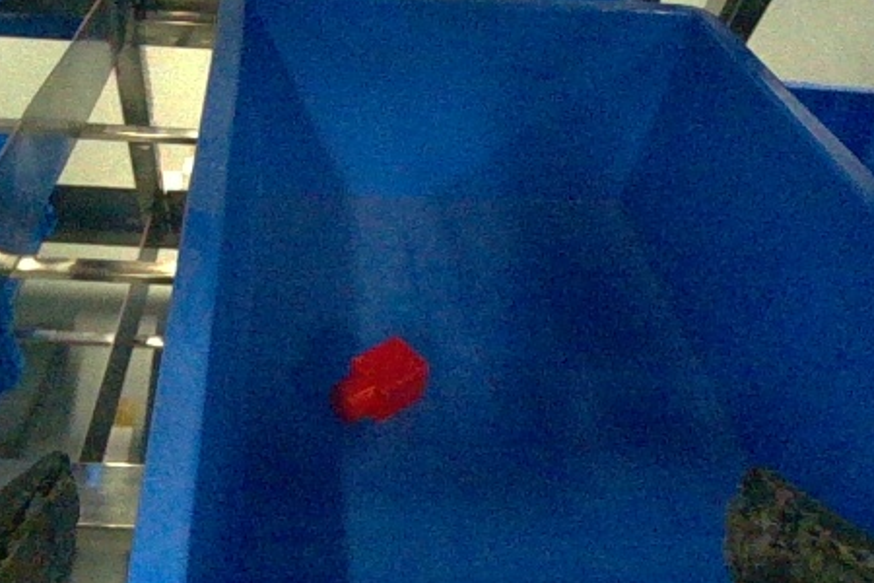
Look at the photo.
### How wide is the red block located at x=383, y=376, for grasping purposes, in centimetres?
4.4 centimetres

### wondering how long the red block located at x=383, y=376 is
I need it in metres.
0.064 metres

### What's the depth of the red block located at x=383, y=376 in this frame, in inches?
18.4 inches

